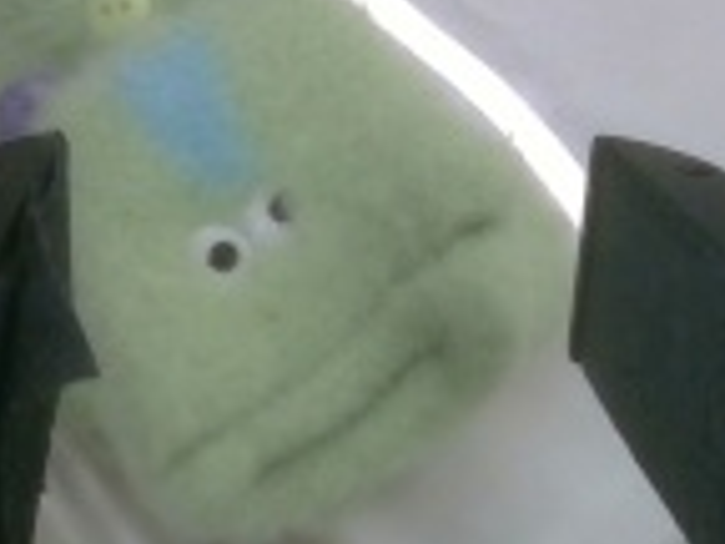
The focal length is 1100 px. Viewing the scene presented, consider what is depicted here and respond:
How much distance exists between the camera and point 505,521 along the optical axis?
0.19 m

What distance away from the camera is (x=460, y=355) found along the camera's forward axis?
0.495ft

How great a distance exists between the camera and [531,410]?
19.7cm

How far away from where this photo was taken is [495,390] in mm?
155

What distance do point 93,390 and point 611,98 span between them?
0.11 metres

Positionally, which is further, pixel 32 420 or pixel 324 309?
pixel 324 309

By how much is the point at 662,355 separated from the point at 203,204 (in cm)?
8.7

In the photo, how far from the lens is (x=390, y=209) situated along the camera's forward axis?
0.502 feet

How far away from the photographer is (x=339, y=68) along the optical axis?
6.27 inches

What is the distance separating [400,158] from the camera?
154mm

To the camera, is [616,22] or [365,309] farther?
[616,22]

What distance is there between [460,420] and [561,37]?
87mm

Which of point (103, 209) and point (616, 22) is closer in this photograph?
point (103, 209)

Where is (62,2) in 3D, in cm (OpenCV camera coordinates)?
(-5.0, -4.5, 17.5)

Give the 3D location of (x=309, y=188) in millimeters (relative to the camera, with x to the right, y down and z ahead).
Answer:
(-8, -12, 160)

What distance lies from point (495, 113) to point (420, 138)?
0.196ft

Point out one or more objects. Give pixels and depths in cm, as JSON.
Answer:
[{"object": "toy", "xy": [269, 264], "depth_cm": 16.2}]

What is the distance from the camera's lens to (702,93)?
20.7 centimetres
